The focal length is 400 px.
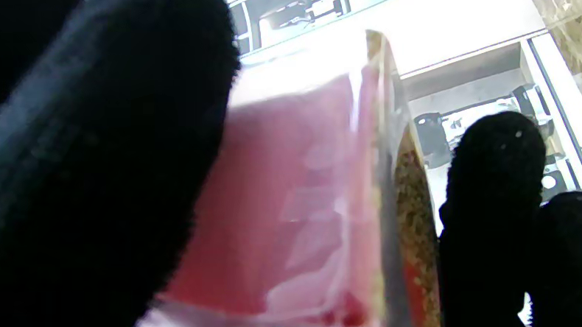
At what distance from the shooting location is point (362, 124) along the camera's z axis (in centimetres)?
8.0

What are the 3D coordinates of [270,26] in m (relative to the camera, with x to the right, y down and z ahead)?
(-0.047, -0.341, 1.063)

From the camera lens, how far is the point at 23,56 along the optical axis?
5.72 inches

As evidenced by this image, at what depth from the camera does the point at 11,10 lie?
0.461 feet

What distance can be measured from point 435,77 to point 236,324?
81.1 cm

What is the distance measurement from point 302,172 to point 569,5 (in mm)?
590

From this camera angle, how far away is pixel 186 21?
0.216 feet

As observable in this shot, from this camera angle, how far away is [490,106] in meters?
0.72

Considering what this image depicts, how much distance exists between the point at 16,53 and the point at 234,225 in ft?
0.37

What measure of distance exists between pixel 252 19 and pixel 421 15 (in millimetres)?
439

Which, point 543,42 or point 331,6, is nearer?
point 543,42

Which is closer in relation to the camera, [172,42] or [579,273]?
[172,42]

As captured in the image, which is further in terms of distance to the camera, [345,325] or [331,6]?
[331,6]

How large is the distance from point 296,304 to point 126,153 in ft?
0.12

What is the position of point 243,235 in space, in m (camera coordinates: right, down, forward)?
(-0.009, 0.014, 0.076)

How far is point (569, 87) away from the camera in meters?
0.65

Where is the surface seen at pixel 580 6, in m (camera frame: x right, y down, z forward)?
(0.342, -0.185, 0.467)

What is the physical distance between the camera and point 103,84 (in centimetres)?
5.8

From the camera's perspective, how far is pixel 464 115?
719 mm

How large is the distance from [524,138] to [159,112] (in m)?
0.08

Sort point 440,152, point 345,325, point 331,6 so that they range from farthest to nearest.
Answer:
1. point 331,6
2. point 440,152
3. point 345,325

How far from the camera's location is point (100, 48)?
0.06 meters

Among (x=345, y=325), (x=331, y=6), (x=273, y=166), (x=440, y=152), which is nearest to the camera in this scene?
(x=345, y=325)
